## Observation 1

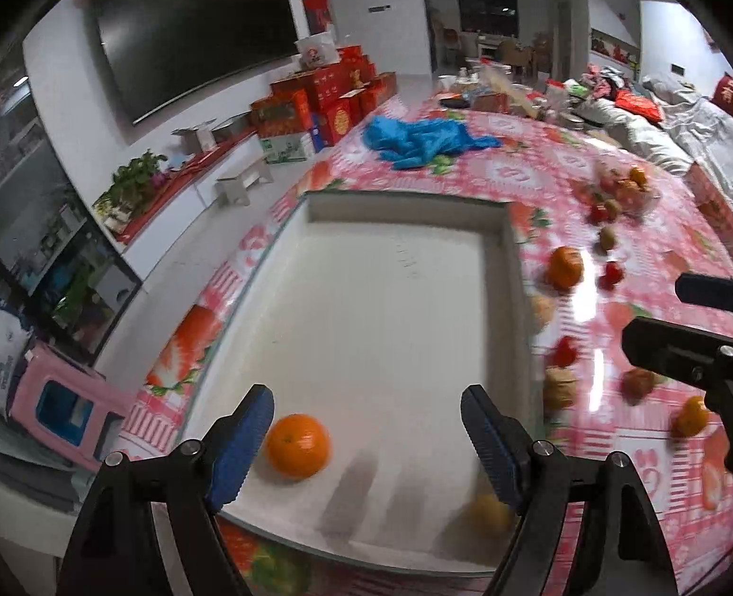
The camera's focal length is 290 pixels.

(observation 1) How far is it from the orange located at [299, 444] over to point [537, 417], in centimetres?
13.2
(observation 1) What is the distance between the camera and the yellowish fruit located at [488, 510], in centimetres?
12.1
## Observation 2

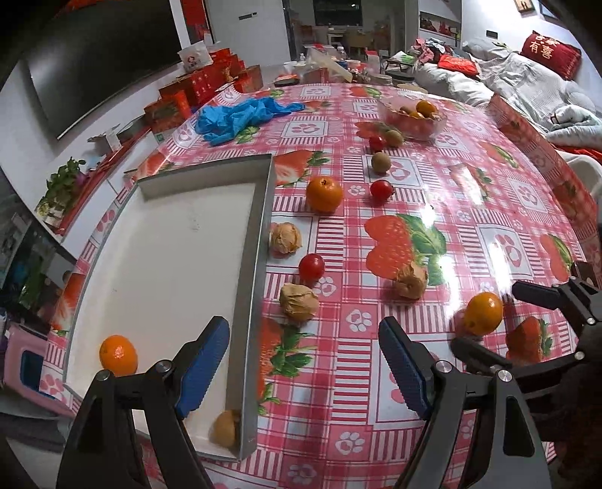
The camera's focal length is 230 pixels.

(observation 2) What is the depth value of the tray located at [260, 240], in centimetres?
18.4
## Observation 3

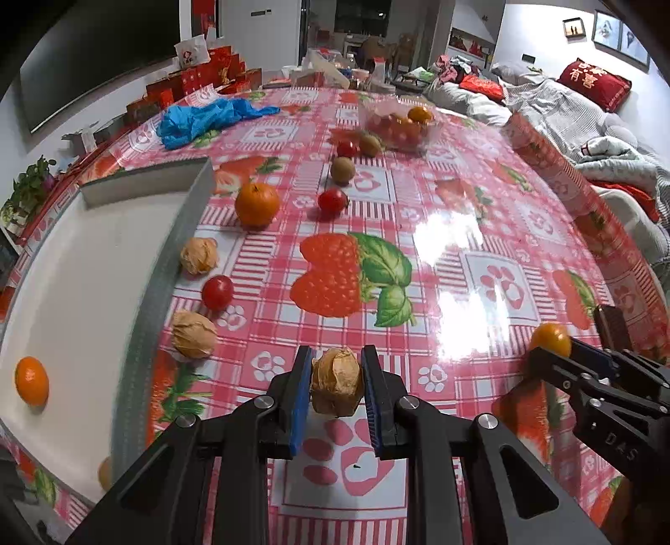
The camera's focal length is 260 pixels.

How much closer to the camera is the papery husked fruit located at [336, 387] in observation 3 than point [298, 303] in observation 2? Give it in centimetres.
6.2
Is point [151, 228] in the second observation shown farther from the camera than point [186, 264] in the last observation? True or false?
true
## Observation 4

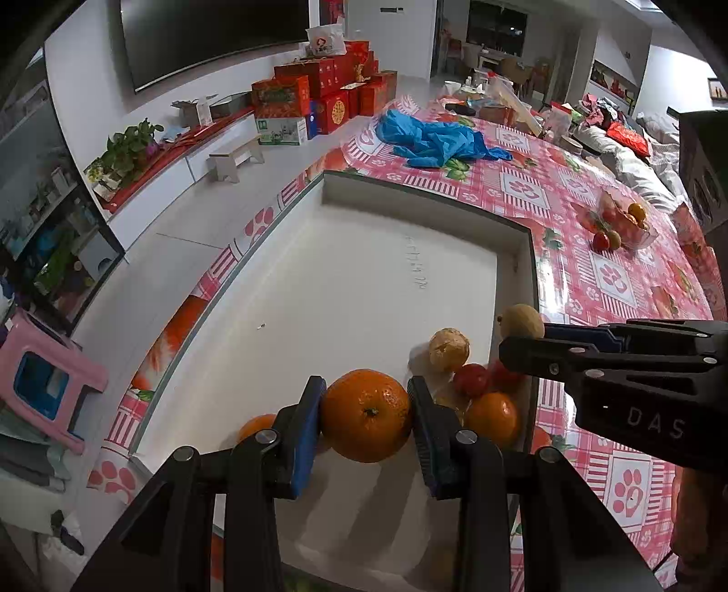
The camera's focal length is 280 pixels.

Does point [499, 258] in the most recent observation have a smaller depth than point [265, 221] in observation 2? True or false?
false
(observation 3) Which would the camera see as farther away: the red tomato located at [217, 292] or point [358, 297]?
point [358, 297]
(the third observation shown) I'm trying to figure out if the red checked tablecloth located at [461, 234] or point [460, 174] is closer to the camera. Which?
red checked tablecloth located at [461, 234]
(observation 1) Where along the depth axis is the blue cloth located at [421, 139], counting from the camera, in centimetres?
38.1
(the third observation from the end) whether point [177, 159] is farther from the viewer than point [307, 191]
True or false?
true
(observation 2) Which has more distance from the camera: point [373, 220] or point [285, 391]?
point [373, 220]
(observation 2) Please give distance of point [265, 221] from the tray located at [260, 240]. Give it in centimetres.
2.7
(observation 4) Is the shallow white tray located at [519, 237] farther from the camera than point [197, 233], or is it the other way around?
point [197, 233]
